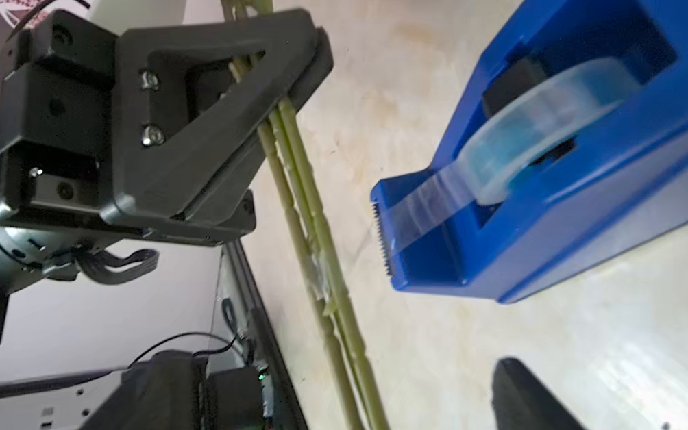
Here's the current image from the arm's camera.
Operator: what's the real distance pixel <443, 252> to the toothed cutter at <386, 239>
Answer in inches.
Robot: 0.9 inches
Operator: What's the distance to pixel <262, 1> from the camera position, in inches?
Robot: 6.7 inches
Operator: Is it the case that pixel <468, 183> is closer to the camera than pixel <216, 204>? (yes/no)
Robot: yes
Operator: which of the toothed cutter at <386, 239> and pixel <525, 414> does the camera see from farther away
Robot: the toothed cutter at <386, 239>
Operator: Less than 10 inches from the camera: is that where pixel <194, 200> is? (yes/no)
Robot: yes
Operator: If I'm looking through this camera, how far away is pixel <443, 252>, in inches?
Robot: 7.9 inches
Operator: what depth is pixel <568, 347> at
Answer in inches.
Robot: 8.1 inches
